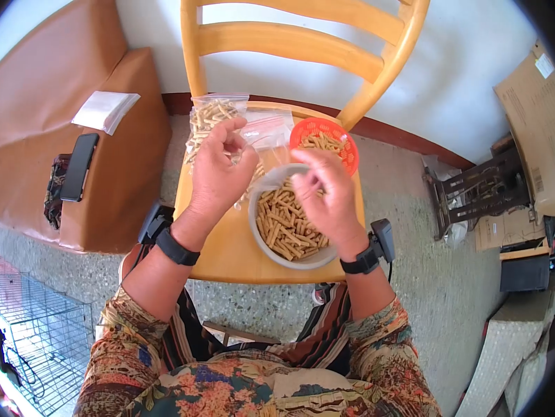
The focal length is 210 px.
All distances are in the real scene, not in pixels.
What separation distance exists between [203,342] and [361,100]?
630mm

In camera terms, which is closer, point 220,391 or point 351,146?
point 220,391

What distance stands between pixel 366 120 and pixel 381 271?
1.003m

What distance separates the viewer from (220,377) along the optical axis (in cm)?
21.5

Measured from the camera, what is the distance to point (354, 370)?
0.287 meters

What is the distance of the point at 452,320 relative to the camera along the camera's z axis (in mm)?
931

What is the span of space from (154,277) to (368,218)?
95.4 cm

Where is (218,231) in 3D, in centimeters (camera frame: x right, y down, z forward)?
(-12.1, 4.8, 42.3)

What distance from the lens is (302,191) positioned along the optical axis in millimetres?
271

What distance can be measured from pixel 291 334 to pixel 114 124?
931 millimetres

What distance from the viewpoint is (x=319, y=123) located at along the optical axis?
47.7 cm

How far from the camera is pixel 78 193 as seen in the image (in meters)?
0.299

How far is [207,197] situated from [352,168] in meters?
0.339

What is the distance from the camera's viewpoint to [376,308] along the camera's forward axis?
28.8 centimetres

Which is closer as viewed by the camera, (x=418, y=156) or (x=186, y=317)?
(x=186, y=317)

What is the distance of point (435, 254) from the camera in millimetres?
998

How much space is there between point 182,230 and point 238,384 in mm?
222

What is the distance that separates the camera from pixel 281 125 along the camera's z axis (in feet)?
1.628

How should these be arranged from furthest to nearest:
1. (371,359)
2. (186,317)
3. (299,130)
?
(299,130), (186,317), (371,359)

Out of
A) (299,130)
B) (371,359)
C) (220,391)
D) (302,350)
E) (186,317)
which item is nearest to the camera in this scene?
(220,391)

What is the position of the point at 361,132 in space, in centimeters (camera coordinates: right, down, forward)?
(49.0, -43.2, 111.0)

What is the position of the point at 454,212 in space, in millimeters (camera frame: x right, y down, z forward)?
(973, 20, 864)

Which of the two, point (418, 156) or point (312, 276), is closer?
point (312, 276)
